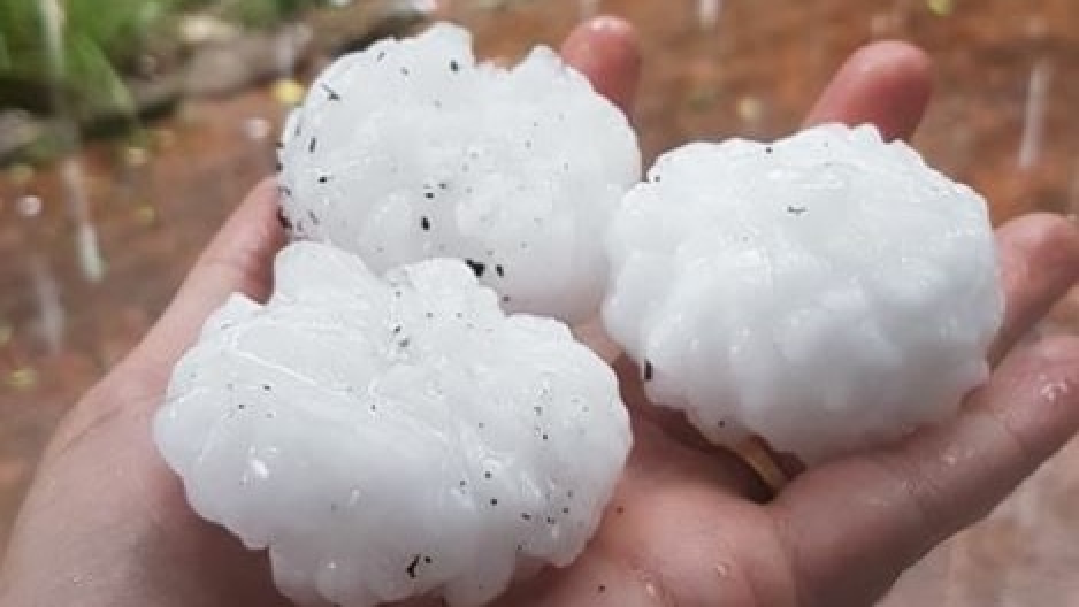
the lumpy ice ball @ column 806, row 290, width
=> 2.4 inches
